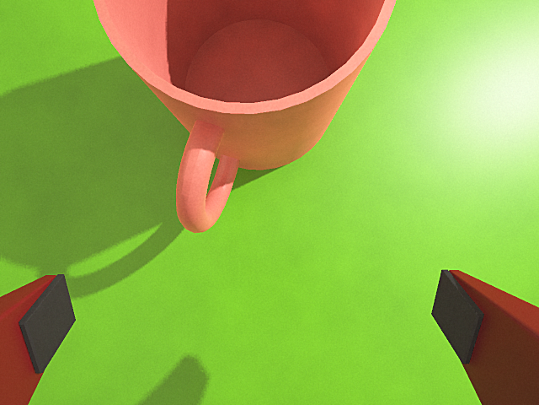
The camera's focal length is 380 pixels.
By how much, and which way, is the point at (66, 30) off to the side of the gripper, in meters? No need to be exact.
Best guess: 0.11 m left.
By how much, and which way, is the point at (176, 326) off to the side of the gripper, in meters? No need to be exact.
Best guess: 0.04 m left.
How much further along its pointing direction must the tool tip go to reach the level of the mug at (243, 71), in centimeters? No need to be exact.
13 cm ahead.
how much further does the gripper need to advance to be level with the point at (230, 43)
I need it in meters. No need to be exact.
Around 0.14 m forward.
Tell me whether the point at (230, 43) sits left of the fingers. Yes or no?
Yes.
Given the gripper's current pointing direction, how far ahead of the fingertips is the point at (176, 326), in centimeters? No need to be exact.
Around 7 cm forward.
